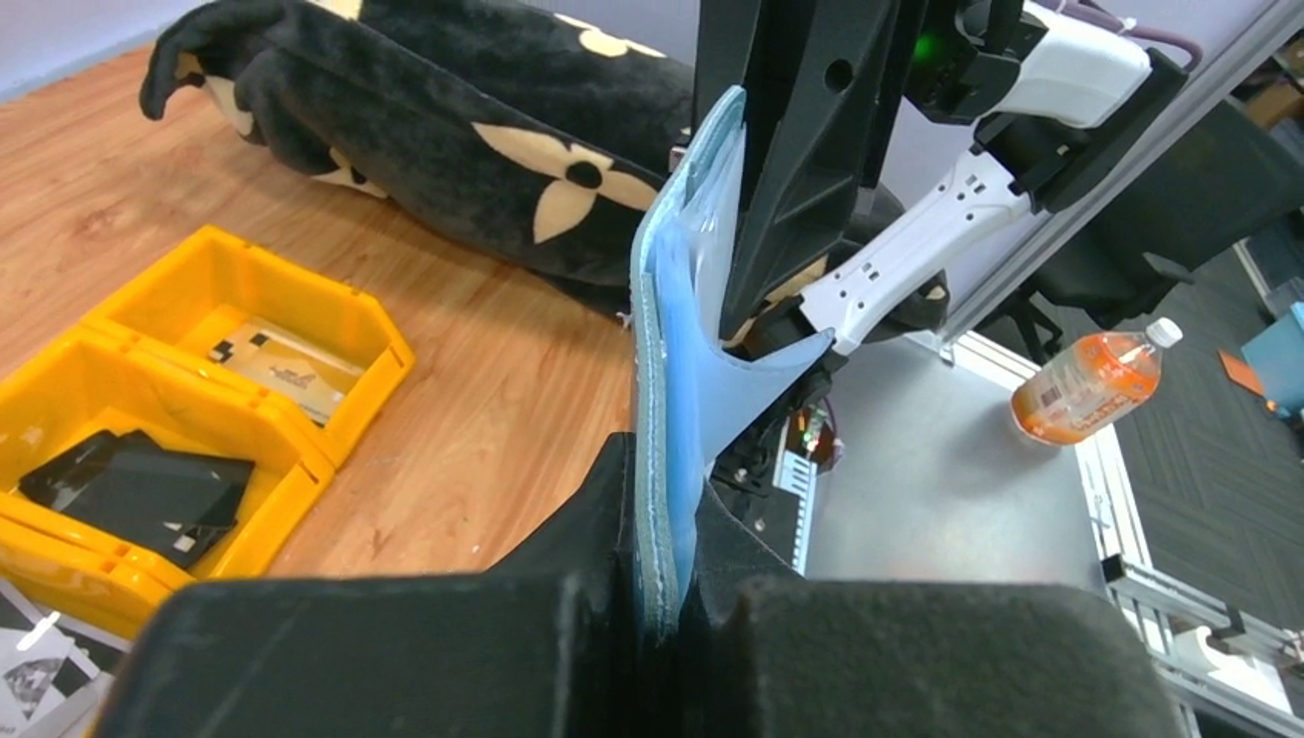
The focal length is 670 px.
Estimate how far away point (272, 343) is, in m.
0.543
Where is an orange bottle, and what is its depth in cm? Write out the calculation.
Location: (1098, 380)
Endpoints: (1075, 342), (1123, 415)
Apparent size = √((1123 − 1075)² + (415 − 342)²) = 87 px
Actual size ≈ 10.5 cm
Depth = focal length × actual size ÷ apparent size = 670 × 10.5 ÷ 87 = 80.9 cm
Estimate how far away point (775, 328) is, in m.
0.600
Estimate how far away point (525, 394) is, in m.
0.618
